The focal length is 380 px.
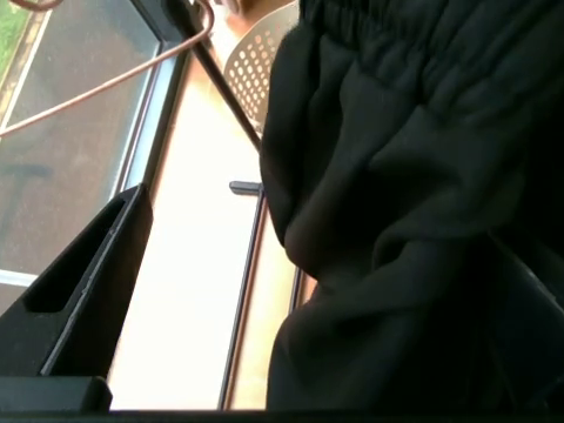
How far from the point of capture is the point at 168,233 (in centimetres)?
127.9

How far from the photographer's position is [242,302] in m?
1.182

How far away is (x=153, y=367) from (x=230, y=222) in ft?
1.667

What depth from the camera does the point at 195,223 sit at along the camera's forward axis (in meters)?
1.277

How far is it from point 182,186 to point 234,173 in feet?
0.619

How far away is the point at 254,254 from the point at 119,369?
0.547m

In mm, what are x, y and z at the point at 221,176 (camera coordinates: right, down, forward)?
(-211, -120, 1315)

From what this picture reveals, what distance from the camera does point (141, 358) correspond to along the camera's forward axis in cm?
116.4

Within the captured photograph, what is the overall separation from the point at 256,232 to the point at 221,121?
0.442 m

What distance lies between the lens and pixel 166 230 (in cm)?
128.2

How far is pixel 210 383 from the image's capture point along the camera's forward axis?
1126mm

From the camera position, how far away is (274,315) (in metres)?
1.157

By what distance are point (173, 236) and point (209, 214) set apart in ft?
0.472

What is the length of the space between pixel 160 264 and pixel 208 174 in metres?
0.347

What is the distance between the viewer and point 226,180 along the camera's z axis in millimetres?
1306

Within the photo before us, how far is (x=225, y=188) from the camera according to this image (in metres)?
1.298

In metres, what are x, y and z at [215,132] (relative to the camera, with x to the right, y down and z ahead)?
(-0.241, -0.286, 1.371)

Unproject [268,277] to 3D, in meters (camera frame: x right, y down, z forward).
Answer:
(-0.044, 0.207, 1.193)
